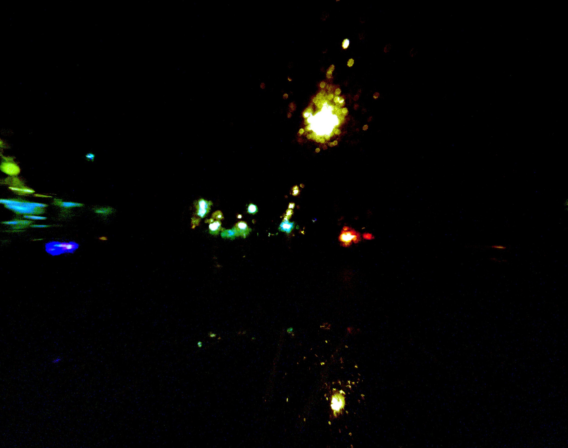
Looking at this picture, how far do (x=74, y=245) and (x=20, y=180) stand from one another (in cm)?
213

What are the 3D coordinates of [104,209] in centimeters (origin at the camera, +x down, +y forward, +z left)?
(-46, 558, 504)

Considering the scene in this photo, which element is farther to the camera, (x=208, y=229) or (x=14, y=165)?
(x=208, y=229)

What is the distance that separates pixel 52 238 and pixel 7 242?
745mm

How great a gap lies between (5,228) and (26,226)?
13.5 inches

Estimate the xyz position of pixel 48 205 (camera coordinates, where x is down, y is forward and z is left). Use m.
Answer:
(-0.43, 4.09, 4.86)

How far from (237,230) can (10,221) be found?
1983 cm

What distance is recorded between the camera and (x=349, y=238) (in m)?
8.37

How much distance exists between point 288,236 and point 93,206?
2572cm

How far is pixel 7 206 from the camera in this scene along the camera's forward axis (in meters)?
3.65

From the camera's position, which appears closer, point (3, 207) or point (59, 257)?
point (3, 207)

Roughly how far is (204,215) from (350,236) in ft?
43.7

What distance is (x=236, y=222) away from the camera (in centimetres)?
2383

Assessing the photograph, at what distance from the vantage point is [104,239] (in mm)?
5951

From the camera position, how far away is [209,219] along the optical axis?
17.4 m

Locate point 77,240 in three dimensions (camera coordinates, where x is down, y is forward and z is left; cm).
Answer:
(35, 505, 526)

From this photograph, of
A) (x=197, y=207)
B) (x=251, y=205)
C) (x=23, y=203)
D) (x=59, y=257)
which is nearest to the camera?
(x=23, y=203)

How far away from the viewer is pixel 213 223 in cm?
2177

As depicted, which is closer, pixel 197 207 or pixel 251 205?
pixel 197 207

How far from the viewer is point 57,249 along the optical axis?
465cm

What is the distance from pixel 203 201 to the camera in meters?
21.3

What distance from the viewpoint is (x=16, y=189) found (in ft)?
11.1

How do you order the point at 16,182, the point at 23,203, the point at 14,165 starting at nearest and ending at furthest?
the point at 14,165
the point at 16,182
the point at 23,203
